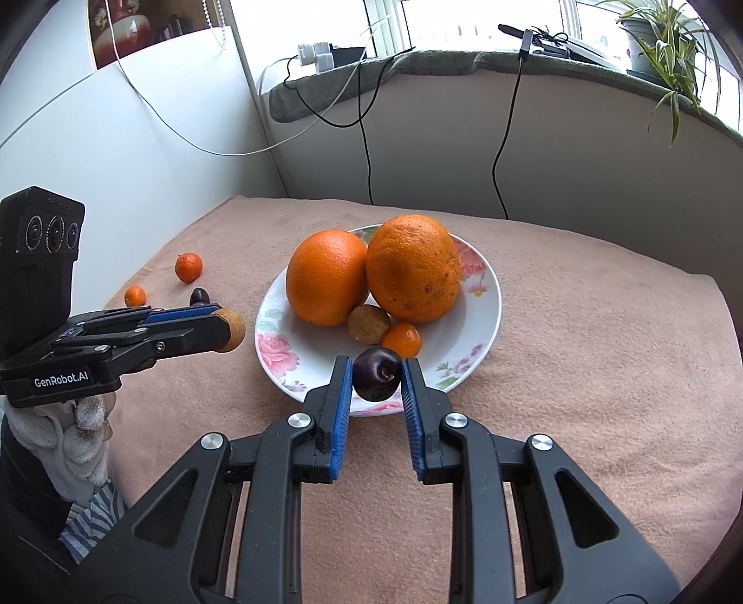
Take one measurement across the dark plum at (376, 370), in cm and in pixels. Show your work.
Physical span ≈ 2.5 cm
Edges: (375, 402), (377, 346)
Apparent span = √((377 − 375)² + (402 − 346)²) = 56 px
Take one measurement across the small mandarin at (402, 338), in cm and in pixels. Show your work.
Physical span ≈ 2.4 cm
Edges: (388, 330), (420, 350)
Apparent span = √((420 − 388)² + (350 − 330)²) = 38 px
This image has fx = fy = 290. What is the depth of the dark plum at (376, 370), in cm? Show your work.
Depth = focal length × physical span ÷ apparent span = 290 × 2.5 ÷ 56 = 12.9 cm
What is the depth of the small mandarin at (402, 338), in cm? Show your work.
Depth = focal length × physical span ÷ apparent span = 290 × 2.4 ÷ 38 = 18.3 cm
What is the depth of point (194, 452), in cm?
5.8
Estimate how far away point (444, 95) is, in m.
0.330
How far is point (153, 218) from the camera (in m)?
0.392
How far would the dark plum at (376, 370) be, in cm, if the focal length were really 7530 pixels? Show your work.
Depth = focal length × physical span ÷ apparent span = 7530 × 2.5 ÷ 56 = 336.2 cm
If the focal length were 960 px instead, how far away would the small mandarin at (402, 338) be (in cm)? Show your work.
Depth = focal length × physical span ÷ apparent span = 960 × 2.4 ÷ 38 = 60.6 cm
